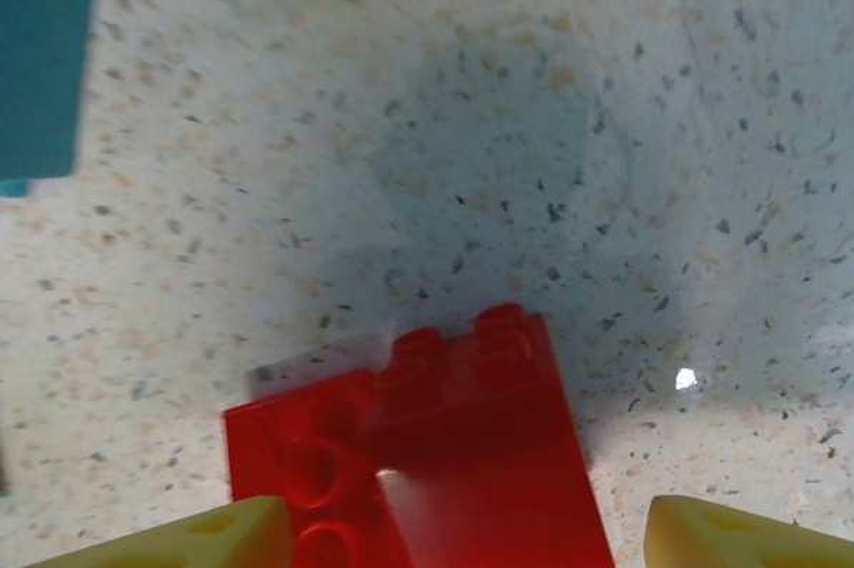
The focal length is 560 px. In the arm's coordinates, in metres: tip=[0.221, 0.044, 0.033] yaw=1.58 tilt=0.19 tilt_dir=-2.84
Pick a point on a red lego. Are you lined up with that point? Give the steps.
Red lego: pixel (429, 488)
Going straight down, the gripper lands at: (467, 522)
Gap right in the picture ≈ -0.006 m
Gap up in the picture ≈ 0.011 m
Picture right, in the arm's axes = (cos(yaw), sin(yaw)) = (cos(1.58), sin(1.58)) = (-0.009, 1.000)
Picture up, in the arm's axes = (-sin(yaw), cos(yaw)) = (-1.000, -0.009)
Move = gap right · picture right + gap up · picture up = -0.006 · (-0.009, 1.000) + 0.011 · (-1.000, -0.009) = (-0.011, -0.006) m
Target = tip + move = (0.221, 0.044) + (-0.011, -0.006) = (0.210, 0.038) m
Length of the move = √((-0.011)² + (-0.006)²) = 0.013 m
Lined up (within 0.02 m)? 0.013 < 0.02, so yes
